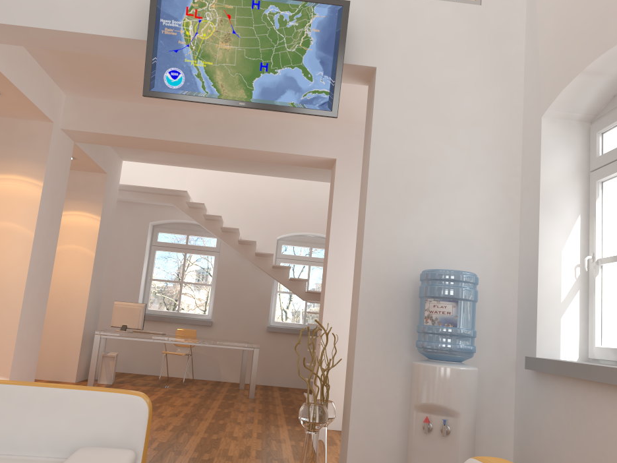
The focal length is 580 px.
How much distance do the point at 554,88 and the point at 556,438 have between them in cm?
221

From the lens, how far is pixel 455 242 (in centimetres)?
417

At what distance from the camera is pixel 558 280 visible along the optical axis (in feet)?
12.7

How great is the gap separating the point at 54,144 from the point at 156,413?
3.14 m

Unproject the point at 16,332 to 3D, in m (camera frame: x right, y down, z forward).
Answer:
(-3.01, 1.04, 5.99)

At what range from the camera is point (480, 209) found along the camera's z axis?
4.22 m

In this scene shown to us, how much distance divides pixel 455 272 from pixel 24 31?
11.6ft

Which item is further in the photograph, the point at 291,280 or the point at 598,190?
the point at 291,280

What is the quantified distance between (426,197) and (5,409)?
9.54ft

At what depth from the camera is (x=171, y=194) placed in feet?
31.8

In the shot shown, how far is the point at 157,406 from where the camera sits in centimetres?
670

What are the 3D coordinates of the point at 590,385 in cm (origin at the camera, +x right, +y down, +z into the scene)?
(150, 82, 313)

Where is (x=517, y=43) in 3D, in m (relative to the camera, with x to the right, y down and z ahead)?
(1.59, -1.43, 4.44)

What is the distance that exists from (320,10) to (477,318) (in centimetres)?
242

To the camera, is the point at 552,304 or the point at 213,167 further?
the point at 213,167

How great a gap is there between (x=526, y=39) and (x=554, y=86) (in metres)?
0.72

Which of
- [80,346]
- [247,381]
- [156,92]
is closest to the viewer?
[156,92]

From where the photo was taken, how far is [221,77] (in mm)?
4115

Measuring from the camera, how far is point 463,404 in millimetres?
3549

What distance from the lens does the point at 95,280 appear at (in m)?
8.51

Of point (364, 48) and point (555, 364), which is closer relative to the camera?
point (555, 364)

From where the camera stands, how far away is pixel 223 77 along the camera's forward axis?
412 cm

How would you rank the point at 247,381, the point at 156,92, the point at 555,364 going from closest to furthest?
the point at 555,364
the point at 156,92
the point at 247,381
